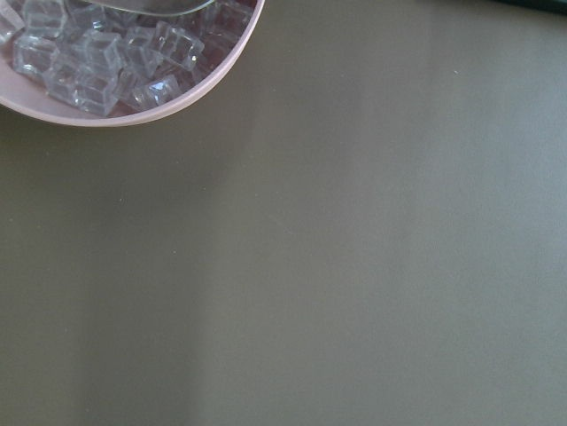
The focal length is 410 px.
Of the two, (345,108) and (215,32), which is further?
(345,108)

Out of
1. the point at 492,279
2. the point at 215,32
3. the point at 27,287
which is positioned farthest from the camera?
the point at 492,279

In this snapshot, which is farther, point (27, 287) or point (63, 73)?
point (27, 287)

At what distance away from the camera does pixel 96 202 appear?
317mm

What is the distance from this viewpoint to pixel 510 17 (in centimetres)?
33.6

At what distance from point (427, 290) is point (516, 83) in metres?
0.18

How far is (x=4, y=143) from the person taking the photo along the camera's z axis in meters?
0.31

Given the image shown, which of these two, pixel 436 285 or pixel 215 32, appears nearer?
pixel 215 32

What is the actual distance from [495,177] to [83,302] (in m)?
0.34

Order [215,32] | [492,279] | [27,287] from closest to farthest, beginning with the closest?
[215,32]
[27,287]
[492,279]

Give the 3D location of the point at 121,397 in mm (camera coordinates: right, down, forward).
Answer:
(-127, 144, 318)

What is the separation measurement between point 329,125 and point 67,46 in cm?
19.1

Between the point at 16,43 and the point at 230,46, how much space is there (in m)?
0.14

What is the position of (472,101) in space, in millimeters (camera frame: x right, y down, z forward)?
(154, -90, 334)

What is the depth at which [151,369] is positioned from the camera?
0.32 meters

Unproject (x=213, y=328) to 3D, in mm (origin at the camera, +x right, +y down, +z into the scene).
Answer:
(-56, 92, 322)

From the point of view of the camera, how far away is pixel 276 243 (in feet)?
1.07

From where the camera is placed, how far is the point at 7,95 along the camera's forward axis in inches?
9.02

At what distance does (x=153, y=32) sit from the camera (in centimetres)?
26.0

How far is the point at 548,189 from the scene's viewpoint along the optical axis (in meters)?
0.34

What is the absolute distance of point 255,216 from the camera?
1.063 ft
